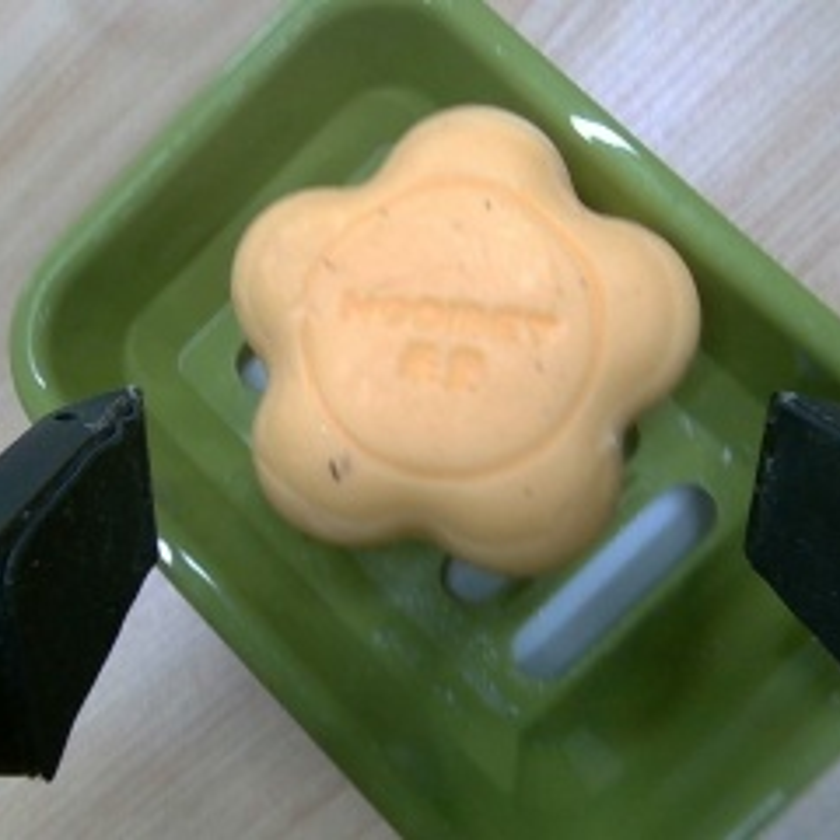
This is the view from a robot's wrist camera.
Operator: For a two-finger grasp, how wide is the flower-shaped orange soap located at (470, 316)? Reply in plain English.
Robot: A grasp on the flower-shaped orange soap located at (470, 316) requires a jaw opening of about 5.6 cm.
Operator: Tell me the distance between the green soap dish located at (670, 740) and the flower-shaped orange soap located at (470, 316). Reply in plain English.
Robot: The real-world distance between the green soap dish located at (670, 740) and the flower-shaped orange soap located at (470, 316) is approximately 7.1 cm.
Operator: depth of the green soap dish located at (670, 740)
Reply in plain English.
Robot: The green soap dish located at (670, 740) appears at a camera distance of 11.3 cm.
